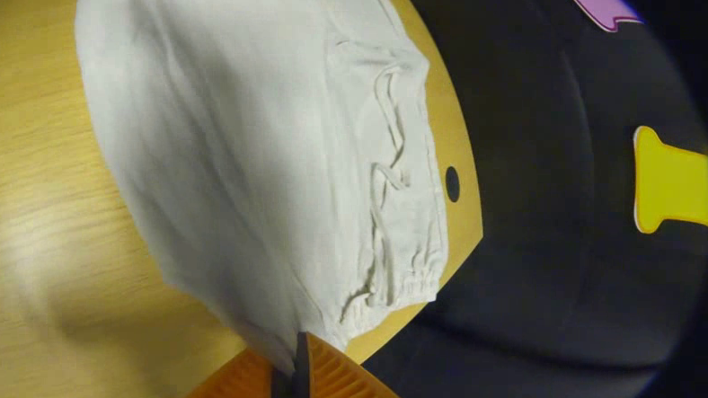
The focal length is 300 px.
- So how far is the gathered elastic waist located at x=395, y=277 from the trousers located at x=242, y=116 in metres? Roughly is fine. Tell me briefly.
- Best guess: 0.19 meters.
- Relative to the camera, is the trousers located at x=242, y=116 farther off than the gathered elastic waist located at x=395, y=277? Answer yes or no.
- No.
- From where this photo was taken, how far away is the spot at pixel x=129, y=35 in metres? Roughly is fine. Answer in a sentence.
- The depth is 0.10 meters.
